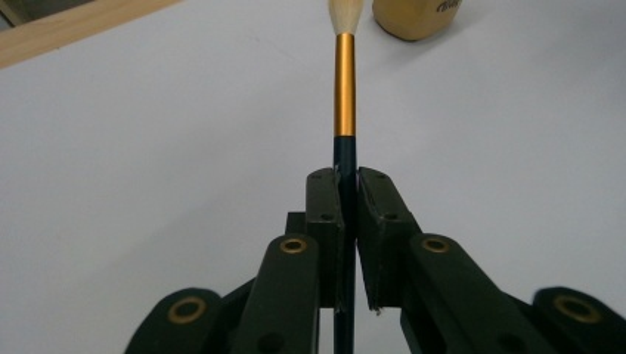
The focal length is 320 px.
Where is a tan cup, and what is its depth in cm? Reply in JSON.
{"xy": [411, 18], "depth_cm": 27.7}
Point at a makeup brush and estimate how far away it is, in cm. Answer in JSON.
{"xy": [344, 332], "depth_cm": 9.0}
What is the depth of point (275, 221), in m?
0.207
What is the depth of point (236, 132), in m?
0.244
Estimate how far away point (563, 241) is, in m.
0.201
